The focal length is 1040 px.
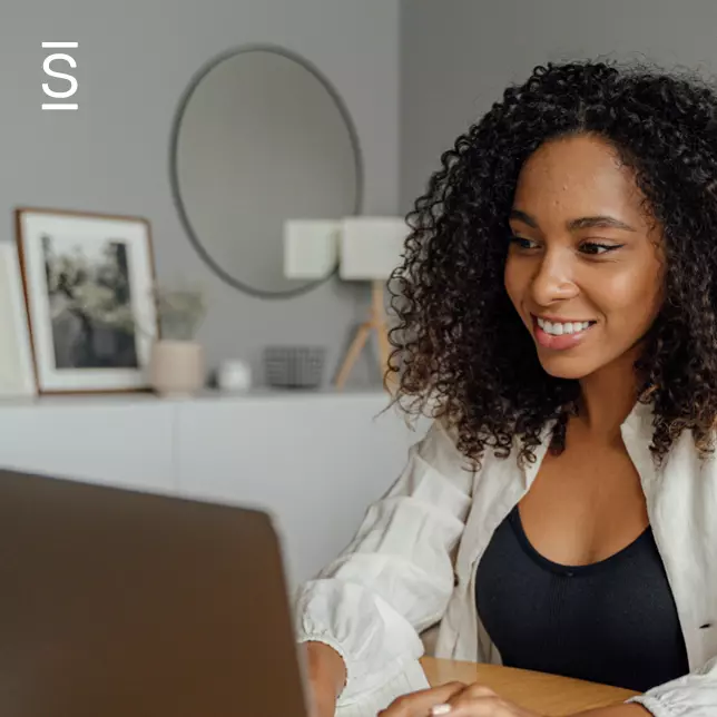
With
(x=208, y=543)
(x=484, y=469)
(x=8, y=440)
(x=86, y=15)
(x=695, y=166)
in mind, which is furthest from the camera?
(x=86, y=15)

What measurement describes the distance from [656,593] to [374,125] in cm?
308

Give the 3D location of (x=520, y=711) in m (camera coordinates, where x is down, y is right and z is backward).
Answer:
(0.35, 0.16, -1.02)

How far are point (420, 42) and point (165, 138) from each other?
113 centimetres

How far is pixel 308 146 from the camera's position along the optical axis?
389 centimetres

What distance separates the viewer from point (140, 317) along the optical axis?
334cm

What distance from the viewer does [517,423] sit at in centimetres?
150

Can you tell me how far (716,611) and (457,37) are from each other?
2963 millimetres

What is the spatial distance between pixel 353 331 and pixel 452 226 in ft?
8.28

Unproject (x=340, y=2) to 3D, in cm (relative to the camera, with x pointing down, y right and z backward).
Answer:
(-137, -7, -399)

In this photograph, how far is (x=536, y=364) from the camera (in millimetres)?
1526

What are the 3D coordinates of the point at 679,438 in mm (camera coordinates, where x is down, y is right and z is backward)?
(103, 414, -1338)

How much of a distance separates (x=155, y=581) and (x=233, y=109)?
11.0ft

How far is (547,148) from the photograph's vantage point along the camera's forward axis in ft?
4.34

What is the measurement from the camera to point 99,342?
10.7 feet

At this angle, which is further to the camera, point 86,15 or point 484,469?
point 86,15

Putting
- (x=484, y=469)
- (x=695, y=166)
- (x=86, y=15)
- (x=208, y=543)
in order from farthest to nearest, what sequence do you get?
(x=86, y=15) → (x=484, y=469) → (x=695, y=166) → (x=208, y=543)

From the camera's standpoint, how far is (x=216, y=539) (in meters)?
0.49

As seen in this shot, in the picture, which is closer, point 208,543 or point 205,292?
point 208,543

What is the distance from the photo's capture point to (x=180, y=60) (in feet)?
11.7

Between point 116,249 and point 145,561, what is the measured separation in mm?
2941

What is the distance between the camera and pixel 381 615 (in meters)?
1.31

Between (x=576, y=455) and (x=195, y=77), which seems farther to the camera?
(x=195, y=77)
